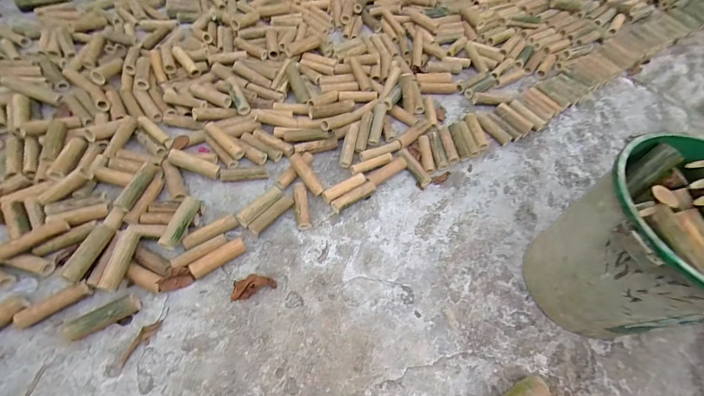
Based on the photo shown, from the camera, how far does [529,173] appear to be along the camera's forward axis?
1.41 metres

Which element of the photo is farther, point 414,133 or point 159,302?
point 414,133

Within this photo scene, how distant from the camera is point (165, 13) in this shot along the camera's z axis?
1.80 m

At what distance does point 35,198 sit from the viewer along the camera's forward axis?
1125 mm

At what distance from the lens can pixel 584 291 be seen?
35.72 inches

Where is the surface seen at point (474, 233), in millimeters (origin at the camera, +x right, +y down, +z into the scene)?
(464, 134, 1243)

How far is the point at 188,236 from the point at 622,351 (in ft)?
4.82

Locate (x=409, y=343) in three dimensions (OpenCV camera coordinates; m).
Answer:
(0.179, 0.452, 1.022)

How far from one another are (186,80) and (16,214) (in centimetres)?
81.9

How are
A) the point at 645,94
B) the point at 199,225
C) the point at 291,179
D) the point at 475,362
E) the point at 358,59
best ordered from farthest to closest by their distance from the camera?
the point at 645,94 → the point at 358,59 → the point at 291,179 → the point at 199,225 → the point at 475,362

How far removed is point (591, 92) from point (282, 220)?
167.1 cm

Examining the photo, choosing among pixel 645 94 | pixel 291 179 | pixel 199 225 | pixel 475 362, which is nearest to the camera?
pixel 475 362

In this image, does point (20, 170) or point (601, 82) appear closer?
point (20, 170)

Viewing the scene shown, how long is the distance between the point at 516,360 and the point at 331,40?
1.68 meters

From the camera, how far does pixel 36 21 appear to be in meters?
1.60

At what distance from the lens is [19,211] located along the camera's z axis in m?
1.12

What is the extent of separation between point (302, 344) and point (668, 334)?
119.0cm

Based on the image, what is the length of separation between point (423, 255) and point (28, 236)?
1.29m

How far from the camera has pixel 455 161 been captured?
4.582ft

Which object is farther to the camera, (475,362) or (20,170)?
(20,170)

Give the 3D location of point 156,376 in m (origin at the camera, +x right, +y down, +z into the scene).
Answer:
(-0.555, 0.505, 0.933)

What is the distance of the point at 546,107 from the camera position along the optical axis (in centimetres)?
157.1

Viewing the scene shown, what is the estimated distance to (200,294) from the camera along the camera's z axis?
105.7 centimetres
